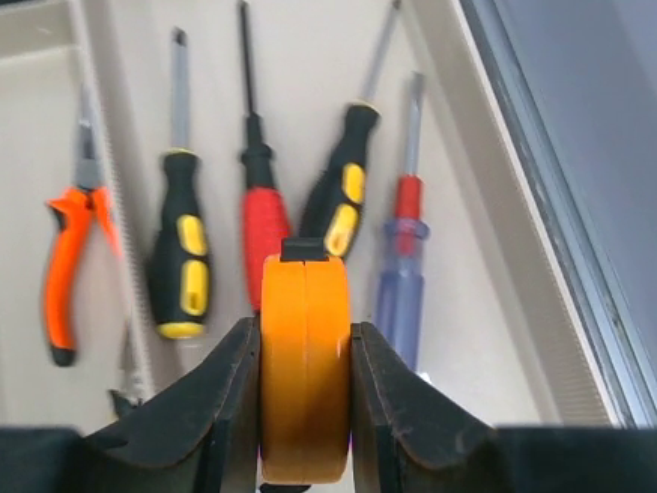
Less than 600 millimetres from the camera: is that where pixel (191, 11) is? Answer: Yes
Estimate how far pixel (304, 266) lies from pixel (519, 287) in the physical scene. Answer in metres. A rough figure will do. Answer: About 0.15 metres, straight-line.
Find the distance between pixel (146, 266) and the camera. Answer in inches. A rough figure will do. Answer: Roughly 10 inches from the viewpoint.
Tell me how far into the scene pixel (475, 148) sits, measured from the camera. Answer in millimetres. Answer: It's 273 millimetres away.
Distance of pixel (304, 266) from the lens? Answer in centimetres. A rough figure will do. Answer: Estimated at 14 centimetres.
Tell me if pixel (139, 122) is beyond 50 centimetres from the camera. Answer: No
